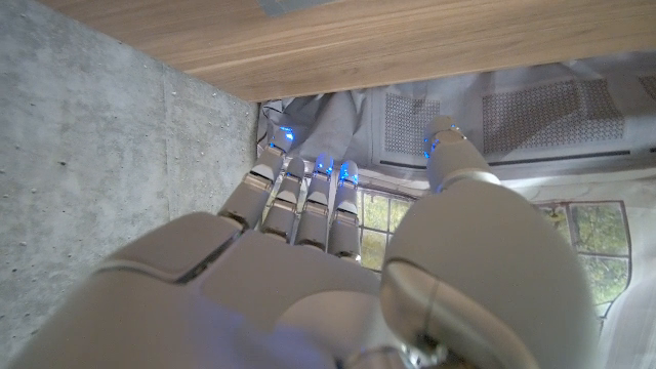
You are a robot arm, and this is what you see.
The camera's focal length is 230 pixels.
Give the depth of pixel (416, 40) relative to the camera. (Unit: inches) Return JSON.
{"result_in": 12.5}

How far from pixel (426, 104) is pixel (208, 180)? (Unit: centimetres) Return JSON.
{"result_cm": 45.5}

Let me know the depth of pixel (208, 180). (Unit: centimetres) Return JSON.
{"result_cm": 44.5}

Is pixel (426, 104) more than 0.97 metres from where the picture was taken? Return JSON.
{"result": false}

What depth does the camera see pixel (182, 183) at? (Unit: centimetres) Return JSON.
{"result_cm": 39.7}

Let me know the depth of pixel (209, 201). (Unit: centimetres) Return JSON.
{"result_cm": 44.7}

